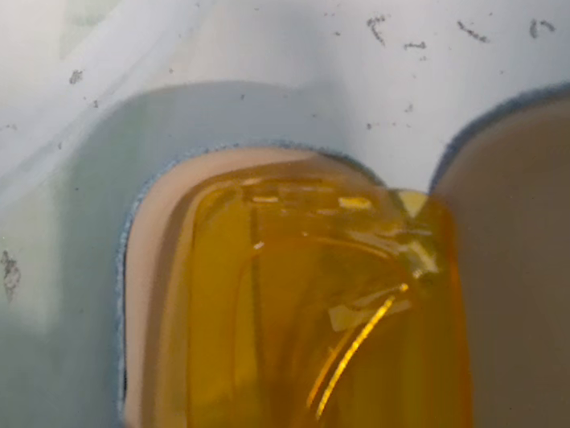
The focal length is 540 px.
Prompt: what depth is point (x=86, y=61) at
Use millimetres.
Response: Approximately 107 mm.

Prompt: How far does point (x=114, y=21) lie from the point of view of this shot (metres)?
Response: Approximately 0.111 m.

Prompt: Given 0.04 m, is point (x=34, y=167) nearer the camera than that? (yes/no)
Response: No.

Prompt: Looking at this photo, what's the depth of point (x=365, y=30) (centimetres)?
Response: Approximately 14.6 cm.

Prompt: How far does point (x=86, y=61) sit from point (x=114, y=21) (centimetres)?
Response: Approximately 1.1 cm.

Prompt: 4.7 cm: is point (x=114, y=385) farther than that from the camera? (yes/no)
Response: Yes.

